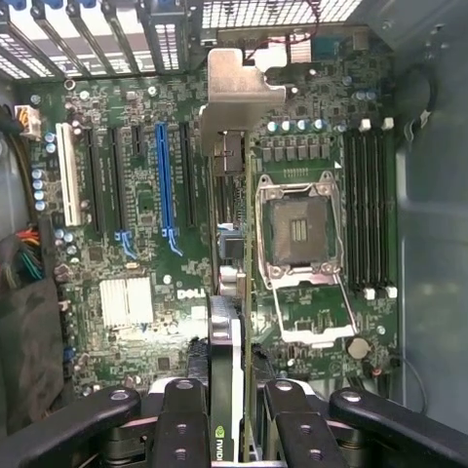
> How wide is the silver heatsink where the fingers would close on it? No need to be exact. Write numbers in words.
forty-four millimetres
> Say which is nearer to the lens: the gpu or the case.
the gpu
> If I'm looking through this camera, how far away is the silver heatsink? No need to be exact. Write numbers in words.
three hundred forty-two millimetres
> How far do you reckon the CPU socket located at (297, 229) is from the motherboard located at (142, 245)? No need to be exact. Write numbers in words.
one hundred thirty-nine millimetres
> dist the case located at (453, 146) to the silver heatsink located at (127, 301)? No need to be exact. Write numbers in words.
two hundred eighty-three millimetres
